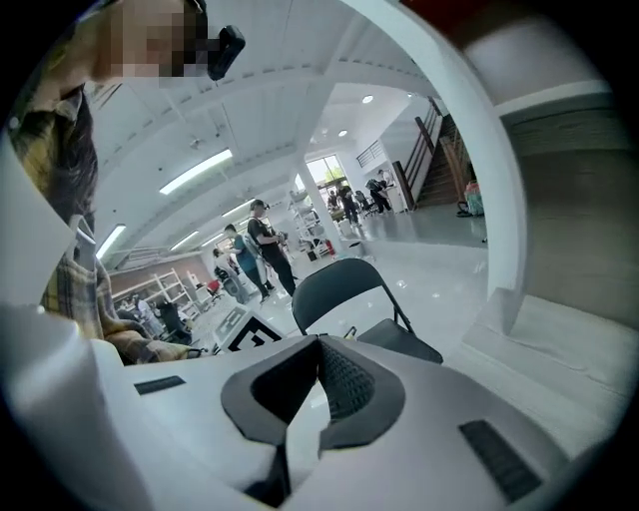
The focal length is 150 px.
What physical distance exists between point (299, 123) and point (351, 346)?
3353 millimetres

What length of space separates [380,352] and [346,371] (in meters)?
0.022

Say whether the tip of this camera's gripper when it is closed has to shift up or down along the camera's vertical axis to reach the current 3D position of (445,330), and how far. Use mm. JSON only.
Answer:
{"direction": "down", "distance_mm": 477}

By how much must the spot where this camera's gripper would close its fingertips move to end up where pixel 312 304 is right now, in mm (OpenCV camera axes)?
(-26, 149, 542)

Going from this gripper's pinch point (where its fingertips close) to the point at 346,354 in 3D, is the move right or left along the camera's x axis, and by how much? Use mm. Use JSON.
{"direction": "right", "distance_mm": 23}

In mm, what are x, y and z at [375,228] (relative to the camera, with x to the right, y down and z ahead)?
(1292, -715, 3277)

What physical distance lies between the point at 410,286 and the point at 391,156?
3472 mm

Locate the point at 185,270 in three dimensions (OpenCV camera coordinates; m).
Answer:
(-4.968, 0.431, 4.480)

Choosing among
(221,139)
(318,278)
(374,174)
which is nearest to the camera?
(318,278)

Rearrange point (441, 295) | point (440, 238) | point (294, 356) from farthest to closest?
point (440, 238), point (441, 295), point (294, 356)

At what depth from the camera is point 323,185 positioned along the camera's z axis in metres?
4.546

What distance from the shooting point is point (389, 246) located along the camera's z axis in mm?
2196

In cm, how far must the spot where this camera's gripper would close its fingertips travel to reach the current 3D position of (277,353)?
3.5

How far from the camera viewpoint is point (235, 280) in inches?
128.44

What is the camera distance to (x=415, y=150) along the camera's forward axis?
3.270 metres

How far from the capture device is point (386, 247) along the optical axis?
89.13 inches

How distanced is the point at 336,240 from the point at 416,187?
2.615 m

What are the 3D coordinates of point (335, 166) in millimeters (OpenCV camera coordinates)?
(554, -3115, 4538)

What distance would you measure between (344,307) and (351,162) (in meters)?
4.754

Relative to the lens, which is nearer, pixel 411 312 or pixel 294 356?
pixel 294 356

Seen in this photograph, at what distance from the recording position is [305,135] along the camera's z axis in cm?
245.3

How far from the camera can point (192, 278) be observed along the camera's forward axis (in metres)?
4.519

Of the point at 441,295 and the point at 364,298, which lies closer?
the point at 441,295

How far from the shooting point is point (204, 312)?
4.040 meters

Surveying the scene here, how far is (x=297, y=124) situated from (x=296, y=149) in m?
0.714

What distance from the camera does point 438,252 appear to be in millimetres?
1430

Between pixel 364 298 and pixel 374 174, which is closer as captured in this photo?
pixel 364 298
